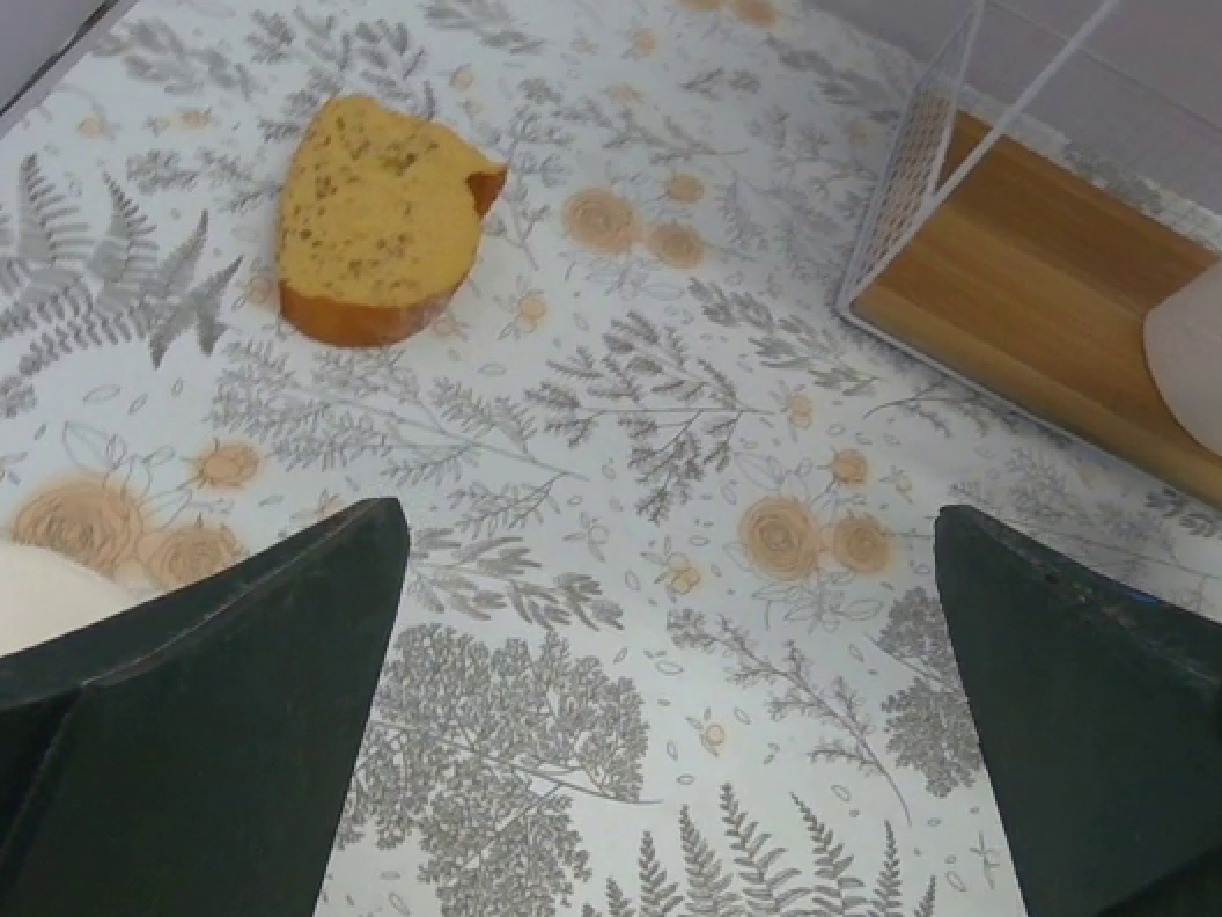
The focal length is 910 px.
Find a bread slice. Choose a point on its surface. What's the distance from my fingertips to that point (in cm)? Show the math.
Where the fingertips would meet: at (667, 526), depth ~ 14.9 cm
Bread slice: at (387, 193), depth ~ 39.8 cm
Forward = object depth - fingertip depth = 39.8 - 14.9 = 24.9 cm
Right of the fingertips ~ -12.6 cm
Down from the fingertips ~ -11.6 cm
Distance = sqrt(forward**2 + right**2 + down**2) = sqrt(24.9**2 + (-12.6)**2 + (-11.6)**2) = 30.2 cm
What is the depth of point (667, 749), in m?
0.357
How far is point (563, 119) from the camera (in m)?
0.481
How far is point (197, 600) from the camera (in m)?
0.099
